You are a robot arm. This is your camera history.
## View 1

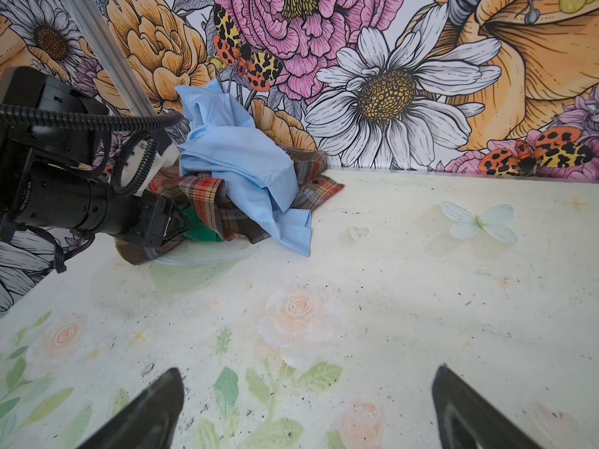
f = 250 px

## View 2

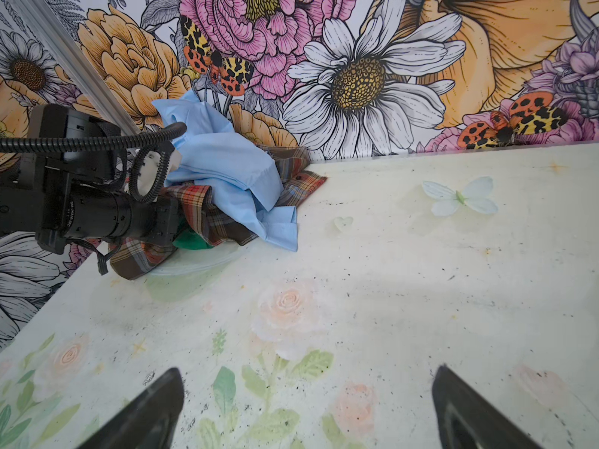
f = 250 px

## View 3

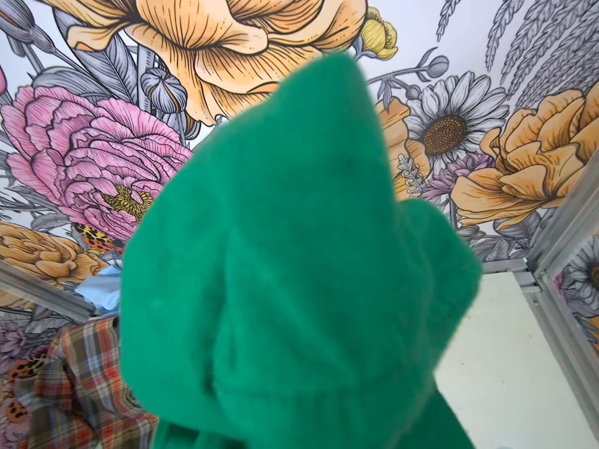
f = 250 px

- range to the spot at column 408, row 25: 255 millimeters
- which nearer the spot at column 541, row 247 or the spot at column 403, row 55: the spot at column 403, row 55
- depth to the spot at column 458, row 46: 262 millimeters
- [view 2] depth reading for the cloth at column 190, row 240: 490 millimeters
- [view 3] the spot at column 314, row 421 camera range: 56 millimeters
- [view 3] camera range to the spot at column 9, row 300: 656 millimeters
